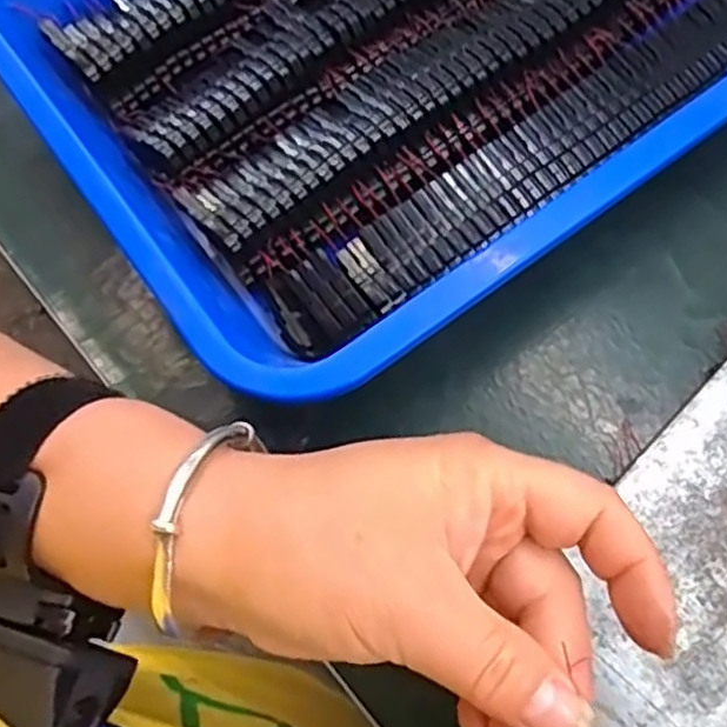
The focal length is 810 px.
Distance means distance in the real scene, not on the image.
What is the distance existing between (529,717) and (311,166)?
0.221 meters

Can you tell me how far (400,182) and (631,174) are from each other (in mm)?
94

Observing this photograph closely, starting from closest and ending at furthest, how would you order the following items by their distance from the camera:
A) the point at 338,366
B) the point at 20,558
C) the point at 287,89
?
the point at 20,558 → the point at 338,366 → the point at 287,89

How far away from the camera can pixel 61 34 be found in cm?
37.2

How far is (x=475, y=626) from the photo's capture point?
0.192m

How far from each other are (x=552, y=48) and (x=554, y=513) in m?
0.219

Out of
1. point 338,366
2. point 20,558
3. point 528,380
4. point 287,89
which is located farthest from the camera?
point 287,89

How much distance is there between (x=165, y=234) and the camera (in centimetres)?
33.2

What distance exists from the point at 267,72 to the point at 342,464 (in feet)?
0.662

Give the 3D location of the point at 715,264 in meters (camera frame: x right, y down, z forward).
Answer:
(0.143, -0.040, 0.316)

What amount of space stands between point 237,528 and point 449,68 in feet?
0.715

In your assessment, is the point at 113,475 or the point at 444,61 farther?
the point at 444,61

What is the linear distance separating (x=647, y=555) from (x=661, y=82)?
0.218 metres

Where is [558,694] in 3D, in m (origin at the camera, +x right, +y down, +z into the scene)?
(0.048, 0.081, 0.192)

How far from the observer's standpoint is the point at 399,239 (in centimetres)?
32.3

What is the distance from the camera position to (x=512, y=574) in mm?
218

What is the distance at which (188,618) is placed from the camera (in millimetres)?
227

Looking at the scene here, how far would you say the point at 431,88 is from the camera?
1.098 feet

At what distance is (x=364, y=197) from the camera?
1.096 ft

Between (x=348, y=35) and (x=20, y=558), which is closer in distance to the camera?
(x=20, y=558)

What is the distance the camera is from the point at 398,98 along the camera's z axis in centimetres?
33.6

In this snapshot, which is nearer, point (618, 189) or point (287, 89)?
point (618, 189)

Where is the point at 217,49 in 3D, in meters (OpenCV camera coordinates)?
(-0.063, -0.140, 0.380)
